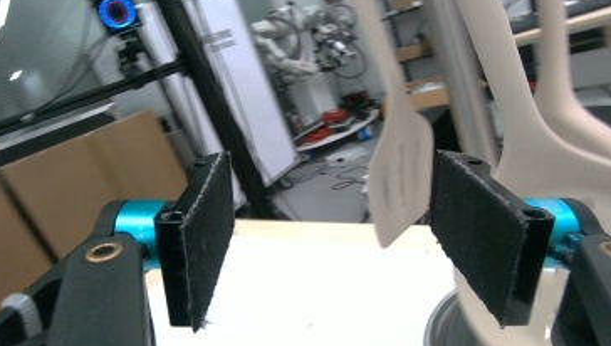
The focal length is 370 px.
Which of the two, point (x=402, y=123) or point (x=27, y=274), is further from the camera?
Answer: point (x=27, y=274)
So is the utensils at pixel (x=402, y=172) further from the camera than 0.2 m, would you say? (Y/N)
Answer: Y
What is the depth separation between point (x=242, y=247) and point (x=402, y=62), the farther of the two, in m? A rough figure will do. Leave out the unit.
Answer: 2.4
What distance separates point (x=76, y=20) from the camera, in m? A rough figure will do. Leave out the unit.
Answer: 2.4
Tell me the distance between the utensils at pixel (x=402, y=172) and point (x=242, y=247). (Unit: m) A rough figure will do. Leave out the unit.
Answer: 0.4
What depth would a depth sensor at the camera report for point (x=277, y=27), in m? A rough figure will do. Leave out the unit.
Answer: 2.8
